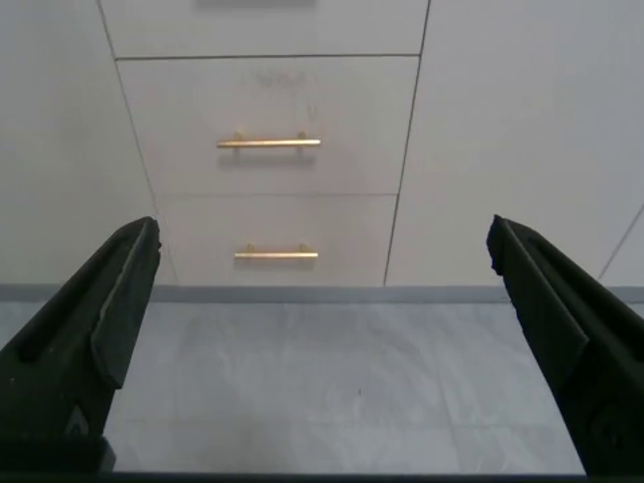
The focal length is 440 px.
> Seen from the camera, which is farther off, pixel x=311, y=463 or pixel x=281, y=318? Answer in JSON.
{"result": "pixel x=281, y=318"}
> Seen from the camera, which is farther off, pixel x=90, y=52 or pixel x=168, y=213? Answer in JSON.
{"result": "pixel x=168, y=213"}
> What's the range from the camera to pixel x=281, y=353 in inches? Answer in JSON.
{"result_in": 35.0}
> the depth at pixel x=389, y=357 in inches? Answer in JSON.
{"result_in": 34.9}
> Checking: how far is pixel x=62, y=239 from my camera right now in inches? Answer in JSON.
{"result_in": 32.1}
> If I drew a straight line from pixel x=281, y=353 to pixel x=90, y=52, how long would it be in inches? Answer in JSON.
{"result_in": 24.4}
